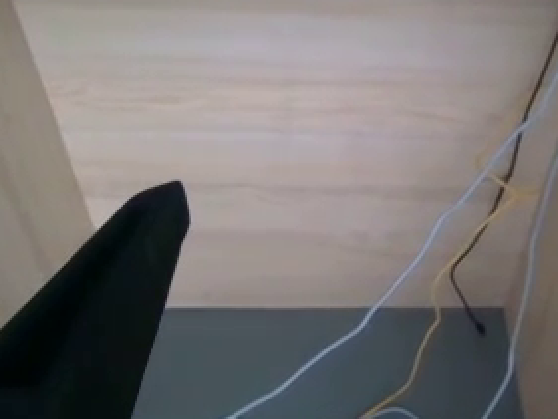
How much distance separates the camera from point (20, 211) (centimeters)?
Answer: 91.9 centimeters
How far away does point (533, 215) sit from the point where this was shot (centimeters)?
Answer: 106.2 centimeters
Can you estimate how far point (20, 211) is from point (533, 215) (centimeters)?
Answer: 75.5 centimeters
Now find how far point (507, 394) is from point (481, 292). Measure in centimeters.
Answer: 19.4 centimeters
